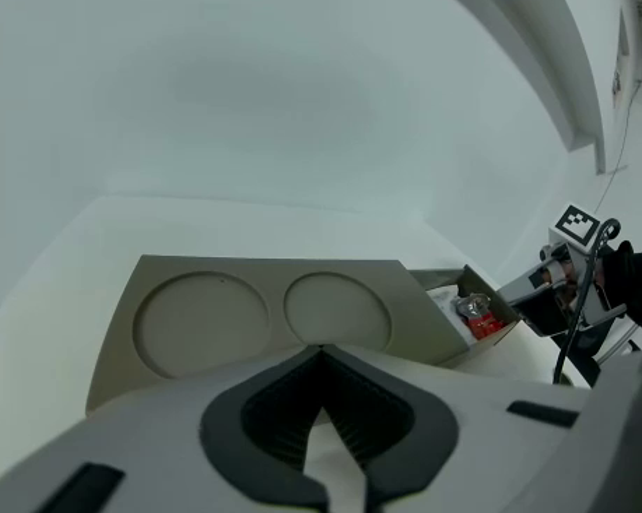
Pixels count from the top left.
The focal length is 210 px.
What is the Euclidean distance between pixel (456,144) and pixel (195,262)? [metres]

About 0.615 m.

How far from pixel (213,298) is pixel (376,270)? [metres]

It's about 0.142 m.

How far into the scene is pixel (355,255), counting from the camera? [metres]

Somewhere near 0.338 m.

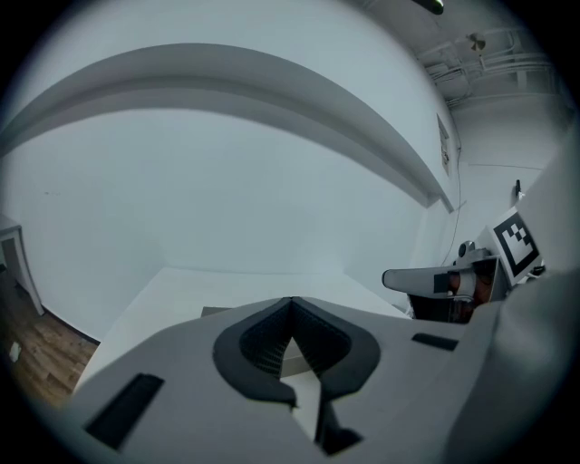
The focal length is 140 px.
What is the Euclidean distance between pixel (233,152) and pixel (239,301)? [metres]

About 0.468 m.

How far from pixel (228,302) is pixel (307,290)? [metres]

It's about 0.267 m.

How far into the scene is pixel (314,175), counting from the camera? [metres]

Somewhere near 0.518 m.

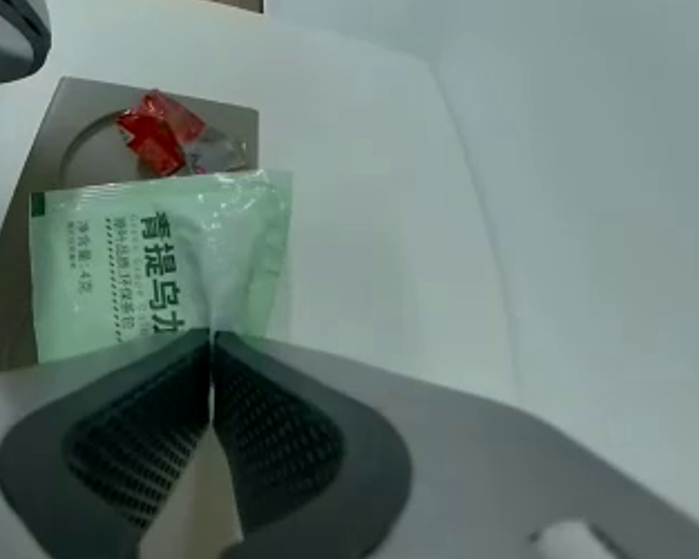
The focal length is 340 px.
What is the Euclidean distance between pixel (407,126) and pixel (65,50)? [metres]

About 0.343 m.

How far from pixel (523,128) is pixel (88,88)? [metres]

It's about 0.367 m.

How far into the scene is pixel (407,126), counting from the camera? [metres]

Somewhere near 0.340 m.

